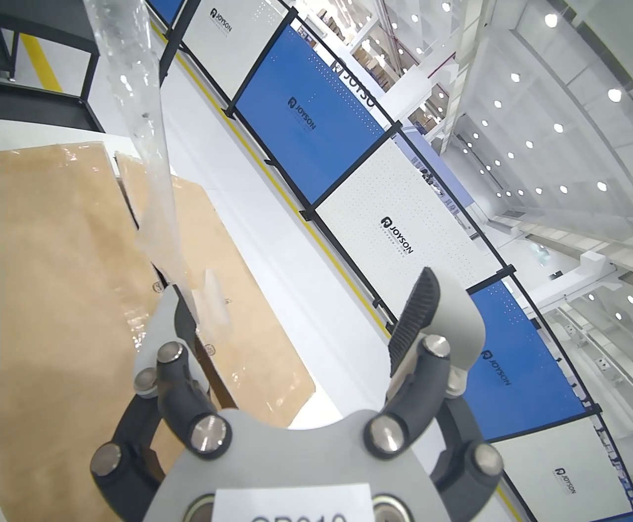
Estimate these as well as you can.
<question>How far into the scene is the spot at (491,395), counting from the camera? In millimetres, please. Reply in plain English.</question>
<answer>From where the picture was taken, the spot at (491,395) is about 2141 millimetres away.</answer>
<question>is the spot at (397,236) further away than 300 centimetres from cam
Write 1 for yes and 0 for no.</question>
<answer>0</answer>
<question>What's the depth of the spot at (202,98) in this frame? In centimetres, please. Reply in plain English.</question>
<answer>The spot at (202,98) lies at roughly 234.2 centimetres from the camera.</answer>
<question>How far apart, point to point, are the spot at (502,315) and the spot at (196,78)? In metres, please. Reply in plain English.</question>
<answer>The straight-line distance between the spot at (502,315) and the spot at (196,78) is 3.965 metres.</answer>
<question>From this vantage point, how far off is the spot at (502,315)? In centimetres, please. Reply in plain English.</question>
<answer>The spot at (502,315) is at a depth of 194.4 centimetres.</answer>
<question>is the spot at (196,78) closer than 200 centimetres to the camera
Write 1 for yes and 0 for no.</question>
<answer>0</answer>
